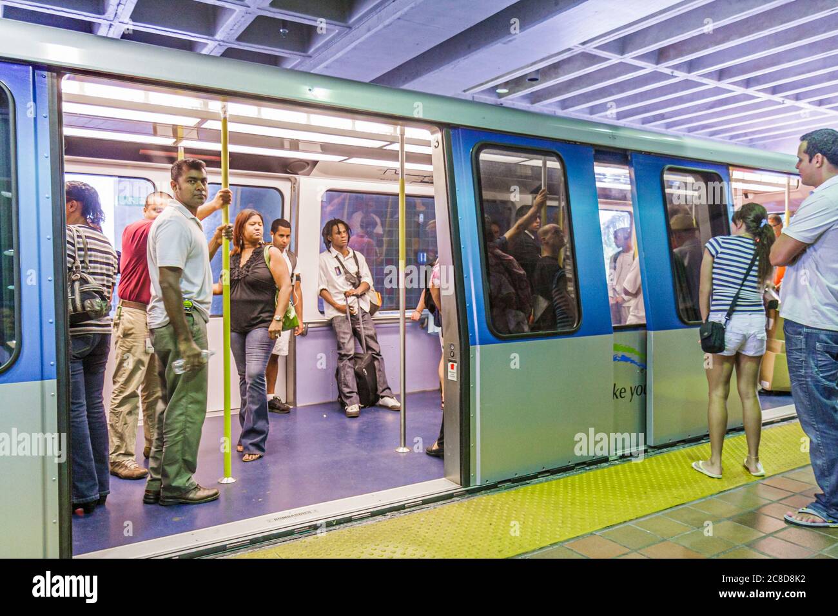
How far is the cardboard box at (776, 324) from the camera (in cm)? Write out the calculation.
Edges: (773, 309), (775, 339)
True size ≈ 35.5 cm
Apparent size = √((775 - 773)² + (339 - 309)²) = 30 px
Focal length ≈ 610 px
Depth = focal length · true size / apparent size = 610 · 35.5 / 30 = 721.8 cm
